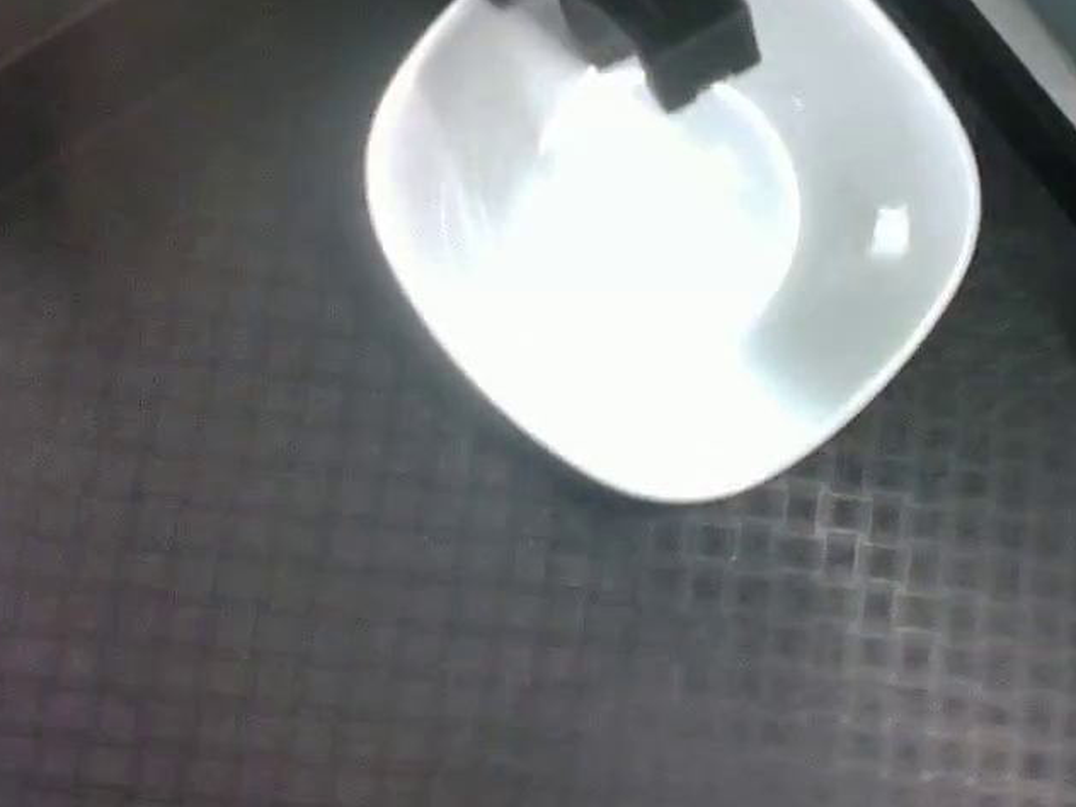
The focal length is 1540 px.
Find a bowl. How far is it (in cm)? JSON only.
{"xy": [678, 273], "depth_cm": 35.3}
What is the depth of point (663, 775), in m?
0.335
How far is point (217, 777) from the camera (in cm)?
32.5
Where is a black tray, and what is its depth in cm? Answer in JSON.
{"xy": [254, 656], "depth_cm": 33.1}
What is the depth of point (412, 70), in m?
0.345
